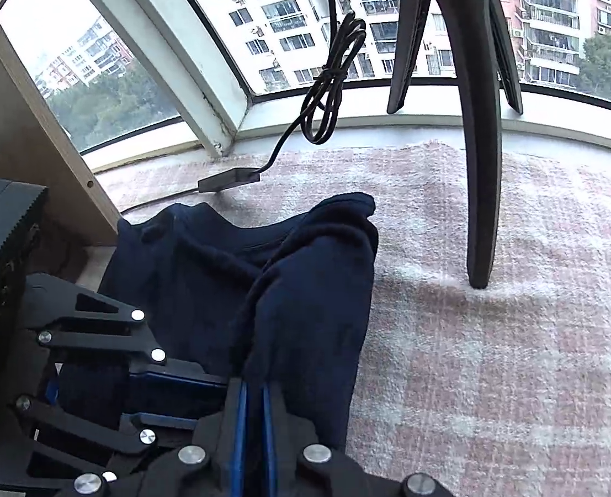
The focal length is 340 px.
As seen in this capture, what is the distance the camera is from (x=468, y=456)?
0.461 feet

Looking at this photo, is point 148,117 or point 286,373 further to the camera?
point 148,117

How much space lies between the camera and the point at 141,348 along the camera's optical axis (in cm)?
15.1

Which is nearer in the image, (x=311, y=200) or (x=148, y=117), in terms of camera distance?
(x=311, y=200)

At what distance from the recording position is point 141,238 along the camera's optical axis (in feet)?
0.880

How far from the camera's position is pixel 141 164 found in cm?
41.9

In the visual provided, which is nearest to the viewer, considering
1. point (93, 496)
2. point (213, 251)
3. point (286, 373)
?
point (93, 496)

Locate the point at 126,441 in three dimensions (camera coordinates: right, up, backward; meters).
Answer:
(-0.072, -0.078, -0.109)

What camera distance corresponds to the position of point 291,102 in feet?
1.157

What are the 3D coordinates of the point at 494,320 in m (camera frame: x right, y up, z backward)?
(0.115, -0.038, -0.180)

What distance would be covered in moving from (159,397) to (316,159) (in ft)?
0.771

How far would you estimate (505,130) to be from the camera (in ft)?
0.852

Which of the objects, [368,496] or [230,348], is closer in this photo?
[368,496]

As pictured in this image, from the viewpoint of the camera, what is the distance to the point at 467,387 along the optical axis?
16.3 cm

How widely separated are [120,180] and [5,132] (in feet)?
0.599

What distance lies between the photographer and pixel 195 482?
0.062m

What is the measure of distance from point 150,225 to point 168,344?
0.378 feet

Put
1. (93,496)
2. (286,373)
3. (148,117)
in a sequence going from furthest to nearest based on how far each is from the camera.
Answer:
(148,117) → (286,373) → (93,496)

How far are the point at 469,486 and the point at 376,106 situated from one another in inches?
12.07

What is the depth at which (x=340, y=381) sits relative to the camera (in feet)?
0.521

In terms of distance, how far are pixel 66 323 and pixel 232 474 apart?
4.97 inches

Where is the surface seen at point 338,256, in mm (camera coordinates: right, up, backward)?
(19, -4, -195)

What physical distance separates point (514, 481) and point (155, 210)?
388 mm
